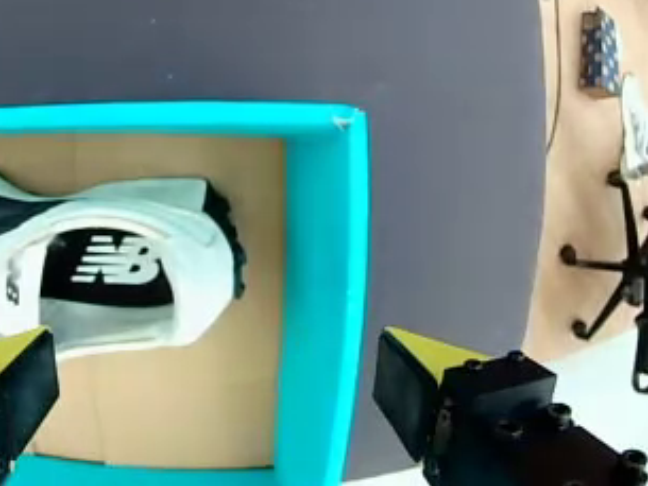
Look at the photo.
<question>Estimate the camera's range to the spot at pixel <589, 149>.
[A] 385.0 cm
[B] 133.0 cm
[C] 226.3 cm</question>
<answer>B</answer>
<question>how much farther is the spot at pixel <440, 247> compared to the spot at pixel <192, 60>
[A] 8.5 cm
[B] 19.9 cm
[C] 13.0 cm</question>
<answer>A</answer>
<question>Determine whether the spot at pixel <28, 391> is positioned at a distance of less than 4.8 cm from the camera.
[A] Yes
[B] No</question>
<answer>B</answer>
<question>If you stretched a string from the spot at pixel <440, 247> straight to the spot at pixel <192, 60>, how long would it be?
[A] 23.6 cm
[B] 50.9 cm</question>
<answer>A</answer>
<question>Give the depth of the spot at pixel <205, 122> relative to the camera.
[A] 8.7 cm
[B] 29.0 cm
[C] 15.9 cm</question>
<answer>C</answer>
